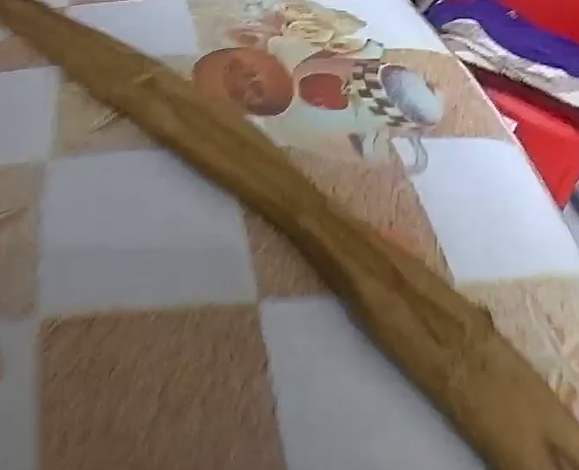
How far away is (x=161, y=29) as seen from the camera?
0.784ft

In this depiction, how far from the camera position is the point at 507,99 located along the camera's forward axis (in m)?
0.79

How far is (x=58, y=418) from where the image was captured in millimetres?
115

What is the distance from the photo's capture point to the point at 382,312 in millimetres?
140

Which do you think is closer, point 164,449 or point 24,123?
point 164,449

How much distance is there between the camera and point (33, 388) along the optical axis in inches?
4.68

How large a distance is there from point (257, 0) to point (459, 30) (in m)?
0.66

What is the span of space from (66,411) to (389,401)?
0.09m

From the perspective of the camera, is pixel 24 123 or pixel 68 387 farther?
pixel 24 123

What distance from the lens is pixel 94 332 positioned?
13.3 centimetres

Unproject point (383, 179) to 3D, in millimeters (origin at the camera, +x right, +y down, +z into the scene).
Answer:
(34, -20, 186)

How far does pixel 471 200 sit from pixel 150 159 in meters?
0.12

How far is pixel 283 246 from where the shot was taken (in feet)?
0.54

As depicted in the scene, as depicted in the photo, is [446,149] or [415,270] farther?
[446,149]

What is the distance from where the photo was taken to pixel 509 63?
778 mm

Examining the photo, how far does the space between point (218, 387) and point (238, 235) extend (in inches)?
2.00

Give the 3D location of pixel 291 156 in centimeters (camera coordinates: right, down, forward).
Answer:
(0.1, -2.8, 18.8)

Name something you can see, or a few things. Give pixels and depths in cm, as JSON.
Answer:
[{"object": "long curved wooden backscratcher", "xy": [267, 180], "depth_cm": 16.4}]
